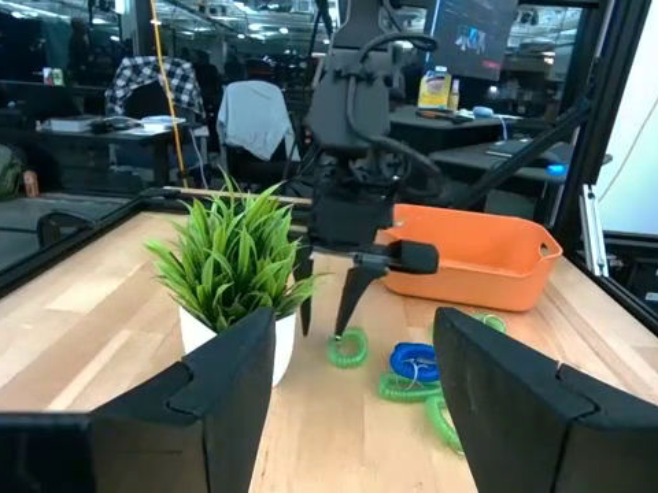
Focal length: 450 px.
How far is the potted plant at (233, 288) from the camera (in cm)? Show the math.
True size ≈ 8.3 cm
Opposite edges: (180, 308), (292, 267)
Apparent size = √((292 − 180)² + (308 − 267)²) = 119 px
Distance = focal length × true size ÷ apparent size = 450 × 8.3 ÷ 119 = 31.4 cm
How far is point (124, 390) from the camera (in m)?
0.35
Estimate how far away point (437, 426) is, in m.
0.33
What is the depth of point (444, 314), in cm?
10.1
